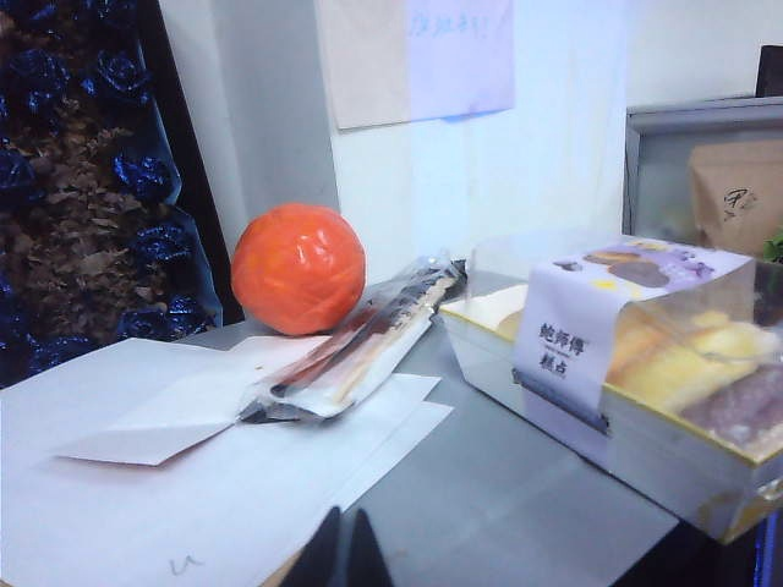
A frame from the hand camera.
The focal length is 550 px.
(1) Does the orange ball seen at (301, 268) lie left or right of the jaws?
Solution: left
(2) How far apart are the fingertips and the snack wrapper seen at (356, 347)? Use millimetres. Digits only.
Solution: 185
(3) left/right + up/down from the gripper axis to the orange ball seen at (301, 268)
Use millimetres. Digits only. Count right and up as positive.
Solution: (-46, -50)
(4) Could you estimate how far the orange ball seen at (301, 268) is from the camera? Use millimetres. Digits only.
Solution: 293
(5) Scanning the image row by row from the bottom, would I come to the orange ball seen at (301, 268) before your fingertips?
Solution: no
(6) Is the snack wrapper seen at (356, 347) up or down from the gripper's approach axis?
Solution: down
